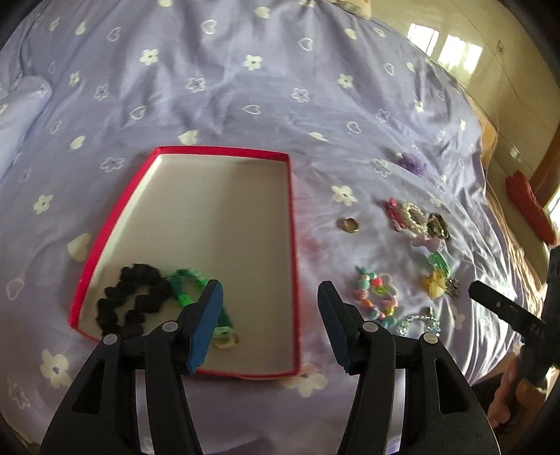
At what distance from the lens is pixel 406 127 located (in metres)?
0.49

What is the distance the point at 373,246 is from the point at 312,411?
21.6 centimetres

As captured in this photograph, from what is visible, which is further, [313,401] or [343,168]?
[343,168]

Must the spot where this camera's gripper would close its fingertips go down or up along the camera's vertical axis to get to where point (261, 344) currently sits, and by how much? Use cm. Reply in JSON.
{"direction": "down", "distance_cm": 6.5}

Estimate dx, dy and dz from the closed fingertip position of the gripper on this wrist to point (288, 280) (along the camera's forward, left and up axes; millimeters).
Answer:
(80, -19, -16)

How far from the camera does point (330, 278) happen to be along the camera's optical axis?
0.23 m

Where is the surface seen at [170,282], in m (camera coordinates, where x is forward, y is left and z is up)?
(0.187, 0.096, -0.050)

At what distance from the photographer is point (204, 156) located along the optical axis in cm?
31.2

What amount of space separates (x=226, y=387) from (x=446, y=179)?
0.78 m

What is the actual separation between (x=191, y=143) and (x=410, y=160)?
469 millimetres

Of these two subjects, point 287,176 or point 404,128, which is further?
point 404,128

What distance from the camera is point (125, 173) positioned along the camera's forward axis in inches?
10.50

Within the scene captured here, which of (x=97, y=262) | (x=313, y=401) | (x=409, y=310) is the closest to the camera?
(x=313, y=401)

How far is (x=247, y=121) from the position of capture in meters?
0.38

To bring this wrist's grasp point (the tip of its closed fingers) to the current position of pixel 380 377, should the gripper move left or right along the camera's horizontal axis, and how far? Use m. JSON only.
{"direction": "right", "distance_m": 0.034}

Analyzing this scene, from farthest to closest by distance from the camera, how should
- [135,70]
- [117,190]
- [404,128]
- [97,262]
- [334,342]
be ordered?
[404,128]
[135,70]
[117,190]
[97,262]
[334,342]

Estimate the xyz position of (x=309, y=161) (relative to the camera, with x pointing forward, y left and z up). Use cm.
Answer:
(34.6, -6.5, 11.6)

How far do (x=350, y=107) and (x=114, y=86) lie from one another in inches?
23.12

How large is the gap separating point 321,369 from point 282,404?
0.06 meters

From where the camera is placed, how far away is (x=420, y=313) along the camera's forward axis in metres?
0.20

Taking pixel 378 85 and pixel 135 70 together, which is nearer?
pixel 135 70

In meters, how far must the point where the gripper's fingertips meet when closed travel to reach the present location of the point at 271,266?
0.09

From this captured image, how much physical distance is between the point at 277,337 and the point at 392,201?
27.9cm

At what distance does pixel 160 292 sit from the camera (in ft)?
0.58

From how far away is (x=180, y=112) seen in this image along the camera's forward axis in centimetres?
36.3

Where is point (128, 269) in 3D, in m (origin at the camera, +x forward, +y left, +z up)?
(0.179, 0.141, -0.039)

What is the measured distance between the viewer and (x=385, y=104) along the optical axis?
1.510 ft
